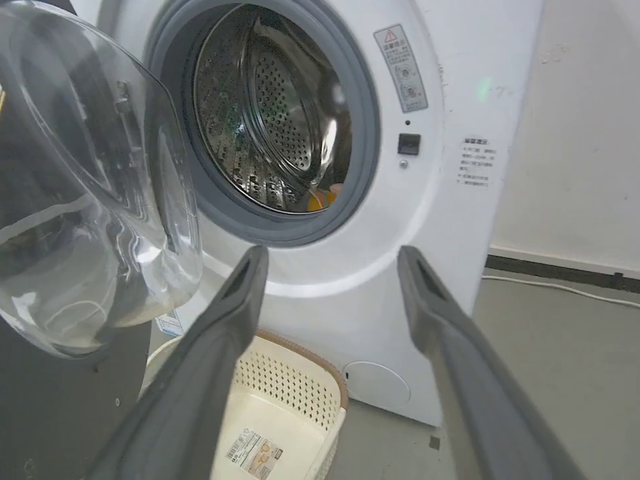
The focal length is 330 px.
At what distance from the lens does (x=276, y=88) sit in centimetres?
76.2

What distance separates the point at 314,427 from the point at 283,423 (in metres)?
0.057

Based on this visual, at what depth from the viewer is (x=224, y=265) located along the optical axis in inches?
21.63

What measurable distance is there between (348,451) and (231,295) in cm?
55.8

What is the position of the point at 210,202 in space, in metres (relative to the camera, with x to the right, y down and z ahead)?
(-0.171, -0.059, 0.510)

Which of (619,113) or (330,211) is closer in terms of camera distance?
(330,211)

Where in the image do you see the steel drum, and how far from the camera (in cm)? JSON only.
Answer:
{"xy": [274, 113], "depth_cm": 79.8}

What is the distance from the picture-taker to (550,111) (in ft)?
2.283

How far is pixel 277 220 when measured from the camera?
1.735ft

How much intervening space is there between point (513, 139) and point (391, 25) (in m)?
0.153

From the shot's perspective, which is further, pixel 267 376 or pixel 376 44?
pixel 267 376

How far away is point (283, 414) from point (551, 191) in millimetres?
778

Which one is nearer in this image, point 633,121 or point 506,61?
point 506,61

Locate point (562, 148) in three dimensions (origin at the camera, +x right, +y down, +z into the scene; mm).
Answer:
(549, -208, 718)

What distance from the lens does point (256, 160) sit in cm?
80.4

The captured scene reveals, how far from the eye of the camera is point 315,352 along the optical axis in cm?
54.6

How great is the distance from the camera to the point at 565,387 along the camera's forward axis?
23.76 inches

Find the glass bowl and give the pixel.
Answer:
(54, 199)

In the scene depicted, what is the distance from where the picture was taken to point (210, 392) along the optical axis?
68 millimetres
